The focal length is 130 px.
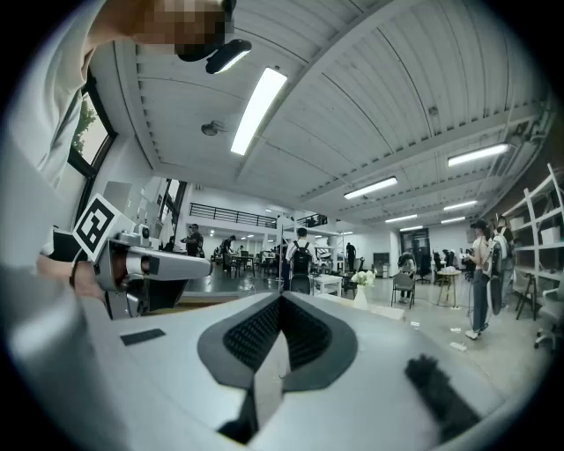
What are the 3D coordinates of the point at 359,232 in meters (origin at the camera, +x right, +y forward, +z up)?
(3.122, 5.084, -0.246)

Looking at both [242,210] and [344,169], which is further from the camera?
[242,210]

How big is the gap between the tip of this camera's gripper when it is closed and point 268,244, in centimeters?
490.2

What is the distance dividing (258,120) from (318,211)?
3528 millimetres

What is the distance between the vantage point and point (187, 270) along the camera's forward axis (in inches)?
4.88

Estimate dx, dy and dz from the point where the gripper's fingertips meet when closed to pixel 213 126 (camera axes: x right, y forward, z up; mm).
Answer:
(-823, 1104, 1216)

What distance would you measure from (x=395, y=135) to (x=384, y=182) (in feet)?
3.019

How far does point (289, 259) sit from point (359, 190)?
81.92 inches

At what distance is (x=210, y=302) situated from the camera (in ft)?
7.057

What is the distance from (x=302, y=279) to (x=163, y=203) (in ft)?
15.591

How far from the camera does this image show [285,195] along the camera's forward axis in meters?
3.660

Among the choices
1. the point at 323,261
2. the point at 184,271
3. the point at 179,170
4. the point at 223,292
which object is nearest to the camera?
the point at 184,271

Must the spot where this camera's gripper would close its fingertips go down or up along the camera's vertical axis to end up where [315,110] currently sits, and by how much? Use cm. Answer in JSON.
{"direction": "up", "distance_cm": 151.3}

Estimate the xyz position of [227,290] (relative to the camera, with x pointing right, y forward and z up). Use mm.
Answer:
(-1399, 2897, -1566)

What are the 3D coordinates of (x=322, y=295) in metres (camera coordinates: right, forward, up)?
(0.386, 1.264, -0.726)

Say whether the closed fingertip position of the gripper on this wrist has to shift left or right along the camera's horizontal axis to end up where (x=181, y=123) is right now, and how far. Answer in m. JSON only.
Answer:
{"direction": "left", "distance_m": 1.498}

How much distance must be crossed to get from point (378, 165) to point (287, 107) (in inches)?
76.21

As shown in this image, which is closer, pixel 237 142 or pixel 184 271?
pixel 184 271

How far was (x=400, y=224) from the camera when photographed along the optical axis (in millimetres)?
4300

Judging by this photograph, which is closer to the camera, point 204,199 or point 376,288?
point 376,288

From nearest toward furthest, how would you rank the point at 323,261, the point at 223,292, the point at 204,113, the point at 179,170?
the point at 204,113 < the point at 179,170 < the point at 223,292 < the point at 323,261

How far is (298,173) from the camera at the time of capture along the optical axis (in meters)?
2.738

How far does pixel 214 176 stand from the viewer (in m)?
2.659

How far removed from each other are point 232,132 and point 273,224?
3585 millimetres

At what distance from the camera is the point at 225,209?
4.852 m

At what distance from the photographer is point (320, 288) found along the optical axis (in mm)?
2140

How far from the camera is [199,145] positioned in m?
1.830
